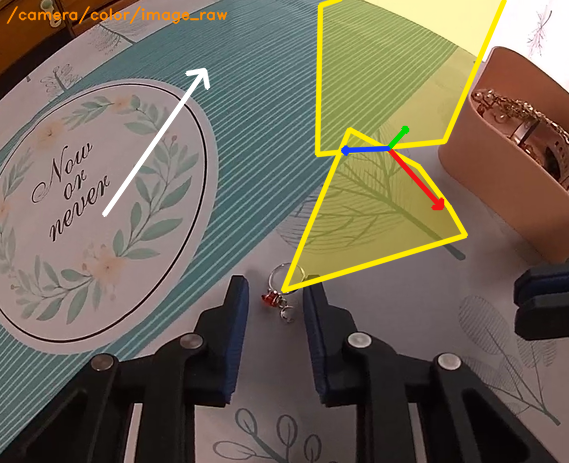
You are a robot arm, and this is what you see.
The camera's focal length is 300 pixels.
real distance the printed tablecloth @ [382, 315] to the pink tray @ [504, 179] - 3.8 inches
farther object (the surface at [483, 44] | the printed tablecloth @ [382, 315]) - The surface at [483, 44]
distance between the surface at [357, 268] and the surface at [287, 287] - 1.3 inches
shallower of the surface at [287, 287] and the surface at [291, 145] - The surface at [287, 287]
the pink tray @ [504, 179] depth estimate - 5.0 inches
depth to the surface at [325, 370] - 3.0 inches
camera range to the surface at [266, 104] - 7.0 inches
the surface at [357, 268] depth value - 5.4 inches
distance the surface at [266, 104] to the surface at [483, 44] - 14.0 inches
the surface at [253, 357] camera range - 4.8 inches
